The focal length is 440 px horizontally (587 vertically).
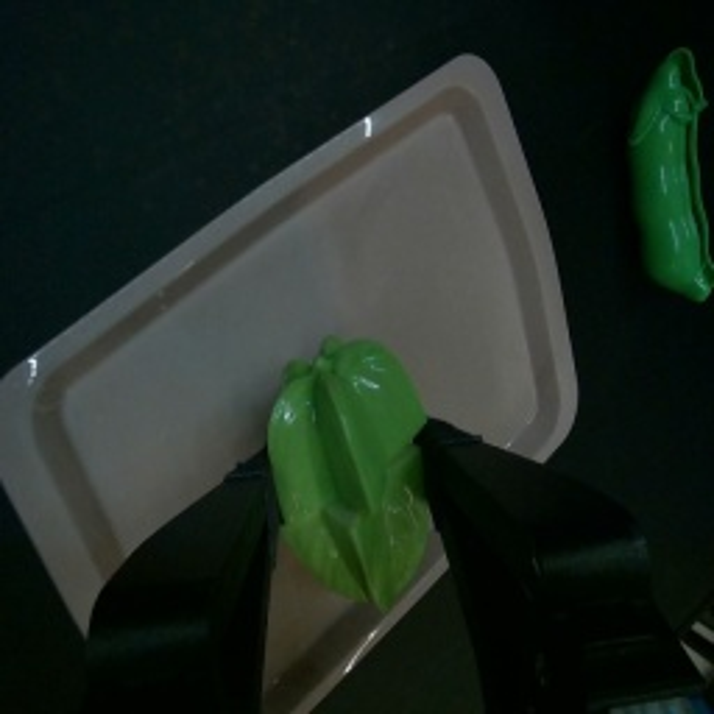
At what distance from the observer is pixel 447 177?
186 millimetres

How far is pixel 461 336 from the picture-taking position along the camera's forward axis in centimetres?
19.6

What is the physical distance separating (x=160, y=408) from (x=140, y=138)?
70mm

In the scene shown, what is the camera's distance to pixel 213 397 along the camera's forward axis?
0.533 ft

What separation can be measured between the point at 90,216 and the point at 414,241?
119 mm

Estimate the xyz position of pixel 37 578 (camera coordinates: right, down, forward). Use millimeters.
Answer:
(-110, 56, 149)

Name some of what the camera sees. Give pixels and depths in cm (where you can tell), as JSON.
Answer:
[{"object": "starfruit", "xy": [350, 467]}, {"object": "bare plate", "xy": [168, 394], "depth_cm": 15.7}]

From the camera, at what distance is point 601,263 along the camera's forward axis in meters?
0.224

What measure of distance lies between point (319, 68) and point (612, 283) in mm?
170

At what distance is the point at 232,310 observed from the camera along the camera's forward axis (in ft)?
0.530

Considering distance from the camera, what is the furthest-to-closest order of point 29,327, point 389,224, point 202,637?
1. point 389,224
2. point 29,327
3. point 202,637

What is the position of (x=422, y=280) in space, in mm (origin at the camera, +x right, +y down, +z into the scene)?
(27, -26, 187)

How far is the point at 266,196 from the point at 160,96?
4.2cm

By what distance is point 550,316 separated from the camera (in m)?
0.211

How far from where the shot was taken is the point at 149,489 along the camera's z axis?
0.516 feet

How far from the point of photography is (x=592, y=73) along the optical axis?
20.7 centimetres

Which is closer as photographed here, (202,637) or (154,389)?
(202,637)

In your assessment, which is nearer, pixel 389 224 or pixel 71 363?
pixel 71 363
